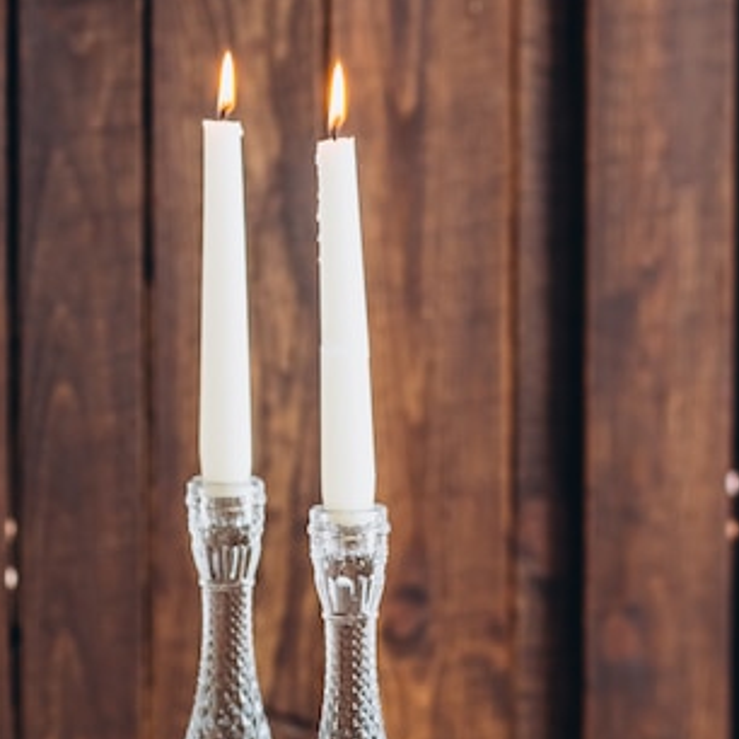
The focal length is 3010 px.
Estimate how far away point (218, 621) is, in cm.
136.3
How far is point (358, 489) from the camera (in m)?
1.325
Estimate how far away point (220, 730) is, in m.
1.358
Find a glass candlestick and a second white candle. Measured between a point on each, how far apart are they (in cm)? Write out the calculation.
Glass candlestick: pixel (353, 708), depth ≈ 133.2 cm
Second white candle: pixel (341, 324), depth ≈ 130.3 cm
Gap in the image plane ≈ 17.0 cm
Depth gap = 133.2 - 130.3 = 2.9 cm
Total distance = √(gap in the image plane² + depth gap²) = √(17.0² + 2.9²) = 17.2 cm
